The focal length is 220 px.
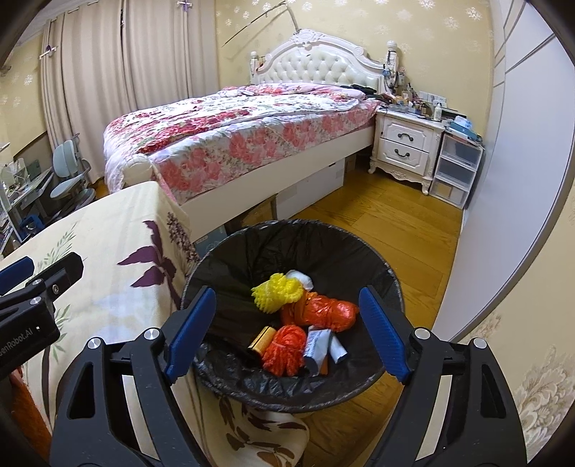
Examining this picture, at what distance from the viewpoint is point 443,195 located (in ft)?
4.606

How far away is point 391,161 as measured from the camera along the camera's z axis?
154.6 centimetres

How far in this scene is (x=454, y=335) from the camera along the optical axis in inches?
16.30

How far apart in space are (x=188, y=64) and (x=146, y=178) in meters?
2.856

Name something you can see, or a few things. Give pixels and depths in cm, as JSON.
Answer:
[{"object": "black-lined trash bin", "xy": [252, 248], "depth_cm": 35.4}]

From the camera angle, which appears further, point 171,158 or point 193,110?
point 193,110

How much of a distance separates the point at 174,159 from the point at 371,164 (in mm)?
1557

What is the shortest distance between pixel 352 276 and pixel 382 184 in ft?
4.975

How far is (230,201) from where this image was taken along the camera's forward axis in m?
0.866

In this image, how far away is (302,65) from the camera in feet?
6.259

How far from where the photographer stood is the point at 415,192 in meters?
1.520

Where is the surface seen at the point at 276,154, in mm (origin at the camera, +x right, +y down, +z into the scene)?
(-53, -340, 930)

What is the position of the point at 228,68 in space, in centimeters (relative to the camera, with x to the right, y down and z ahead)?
(-91.0, -249.2, 260.3)

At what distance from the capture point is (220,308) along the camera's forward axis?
27.9 centimetres

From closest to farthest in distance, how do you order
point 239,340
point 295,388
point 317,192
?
point 295,388 < point 239,340 < point 317,192

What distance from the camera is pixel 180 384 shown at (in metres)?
0.132

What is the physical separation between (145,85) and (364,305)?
3.181 metres

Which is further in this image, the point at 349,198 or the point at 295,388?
the point at 349,198
